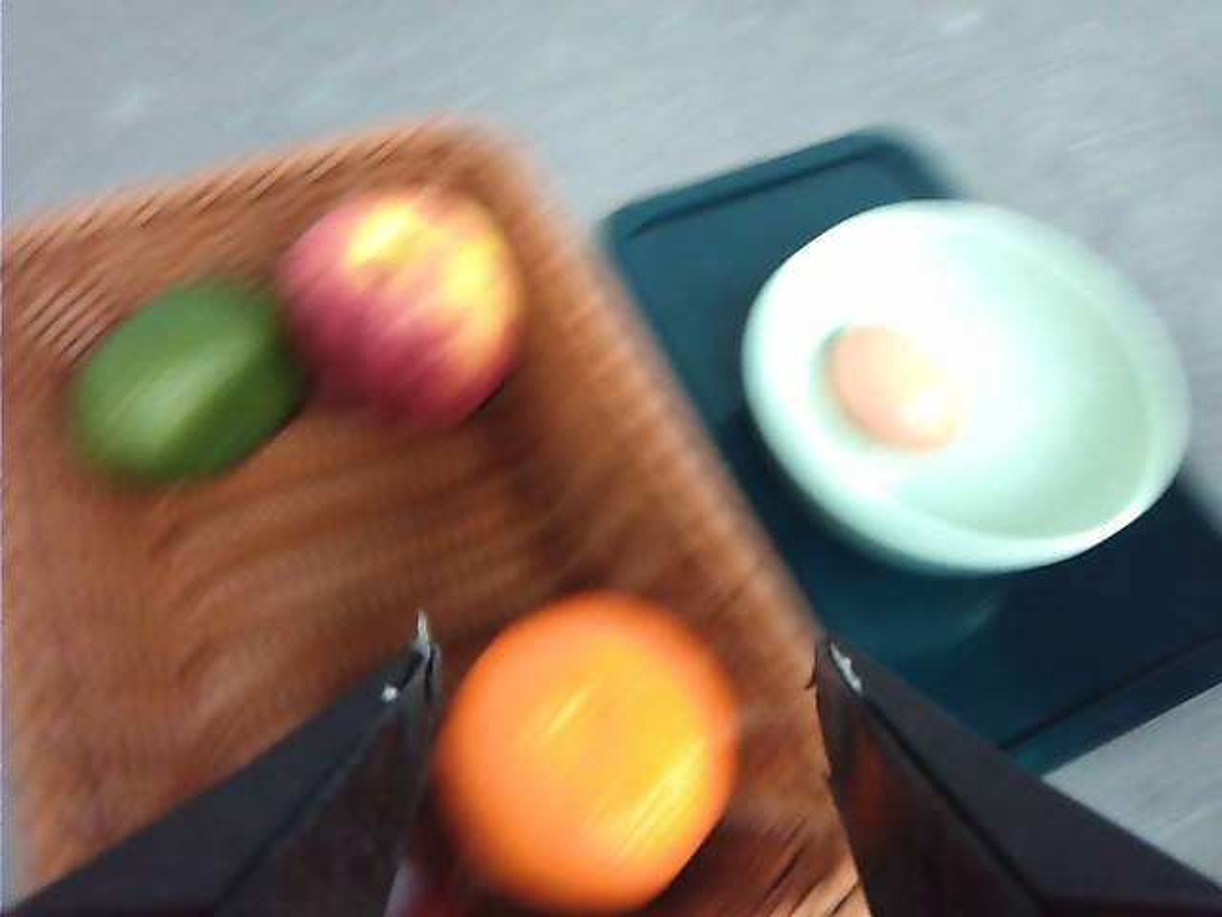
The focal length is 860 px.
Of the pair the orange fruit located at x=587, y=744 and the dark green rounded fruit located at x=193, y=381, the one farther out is the dark green rounded fruit.
